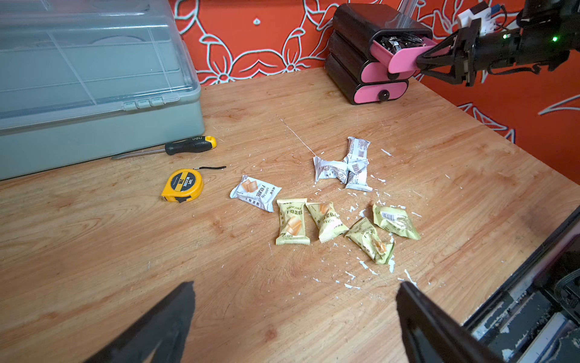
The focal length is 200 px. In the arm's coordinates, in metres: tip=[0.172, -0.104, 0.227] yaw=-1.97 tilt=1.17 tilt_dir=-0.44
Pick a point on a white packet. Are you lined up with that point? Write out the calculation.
White packet: pixel (256, 192)
Going straight down, the gripper lands at: (276, 333)
Gap right in the picture ≈ -0.045 m
Gap up in the picture ≈ 0.192 m
Picture right, in the arm's axes = (cos(yaw), sin(yaw)) = (cos(-1.97), sin(-1.97)) = (-0.389, -0.921)
Picture up, in the arm's axes = (-sin(yaw), cos(yaw)) = (0.921, -0.389)
Move = gap right · picture right + gap up · picture up = -0.045 · (-0.389, -0.921) + 0.192 · (0.921, -0.389) = (0.194, -0.033) m
Goal = tip + move = (0.172, -0.104) + (0.194, -0.033) = (0.366, -0.137) m
Length of the move = √(0.194² + (-0.033)²) = 0.197 m
Lined up (within 0.02 m)? 0.197 ≥ 0.02, so no
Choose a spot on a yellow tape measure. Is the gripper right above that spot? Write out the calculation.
Yellow tape measure: pixel (184, 187)
Going straight down, the gripper lands at: (276, 333)
Gap right in the picture ≈ -0.170 m
Gap up in the picture ≈ 0.192 m
Picture right, in the arm's axes = (cos(yaw), sin(yaw)) = (cos(-1.97), sin(-1.97)) = (-0.389, -0.921)
Picture up, in the arm's axes = (-sin(yaw), cos(yaw)) = (0.921, -0.389)
Move = gap right · picture right + gap up · picture up = -0.170 · (-0.389, -0.921) + 0.192 · (0.921, -0.389) = (0.243, 0.082) m
Goal = tip + move = (0.172, -0.104) + (0.243, 0.082) = (0.415, -0.022) m
Length of the move = √(0.243² + 0.082²) = 0.256 m
Lined up (within 0.02 m)? 0.256 ≥ 0.02, so no
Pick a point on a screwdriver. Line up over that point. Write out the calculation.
Screwdriver: pixel (198, 144)
Going straight down, the gripper lands at: (276, 333)
Gap right in the picture ≈ -0.176 m
Gap up in the picture ≈ 0.293 m
Picture right, in the arm's axes = (cos(yaw), sin(yaw)) = (cos(-1.97), sin(-1.97)) = (-0.389, -0.921)
Picture up, in the arm's axes = (-sin(yaw), cos(yaw)) = (0.921, -0.389)
Move = gap right · picture right + gap up · picture up = -0.176 · (-0.389, -0.921) + 0.293 · (0.921, -0.389) = (0.338, 0.048) m
Goal = tip + move = (0.172, -0.104) + (0.338, 0.048) = (0.510, -0.056) m
Length of the move = √(0.338² + 0.048²) = 0.341 m
Lined up before the move (within 0.02 m)? 0.341 ≥ 0.02, so no
